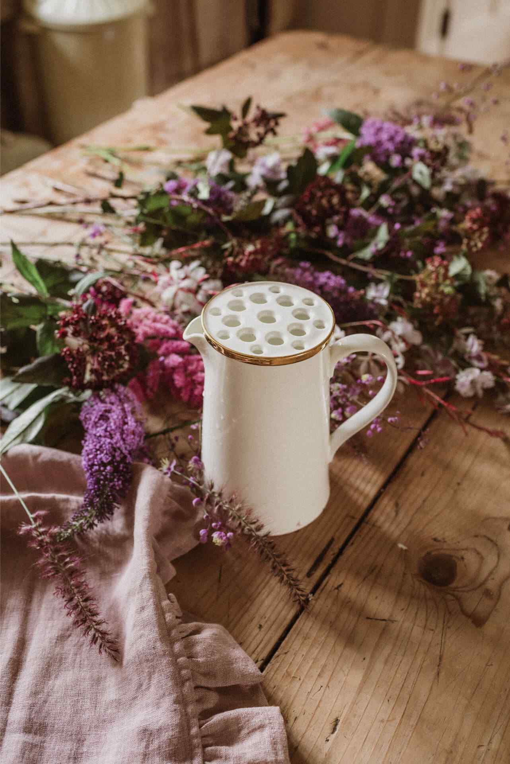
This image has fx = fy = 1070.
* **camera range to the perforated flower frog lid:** 759 millimetres
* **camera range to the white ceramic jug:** 739 millimetres
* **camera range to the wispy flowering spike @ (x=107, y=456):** 805 millimetres
